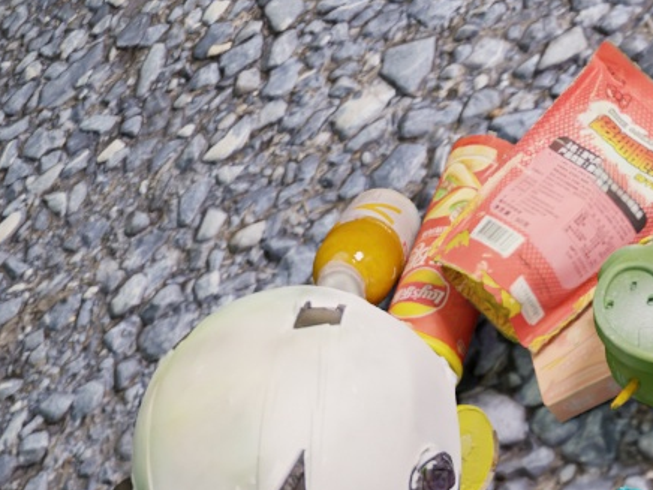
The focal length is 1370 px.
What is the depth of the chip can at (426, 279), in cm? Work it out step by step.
Opposite edges: (492, 134), (431, 347)
True size across the view ≈ 17.3 cm
Apparent size = √((492 − 431)² + (347 − 134)²) = 222 px
Distance from the camera = focal length × true size ÷ apparent size = 1370 × 17.3 ÷ 222 = 106.8 cm
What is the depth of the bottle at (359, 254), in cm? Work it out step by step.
Opposite edges: (390, 188), (348, 290)
True size across the view ≈ 8.7 cm
Apparent size = √((390 − 348)² + (290 − 188)²) = 110 px
Distance from the camera = focal length × true size ÷ apparent size = 1370 × 8.7 ÷ 110 = 108.4 cm
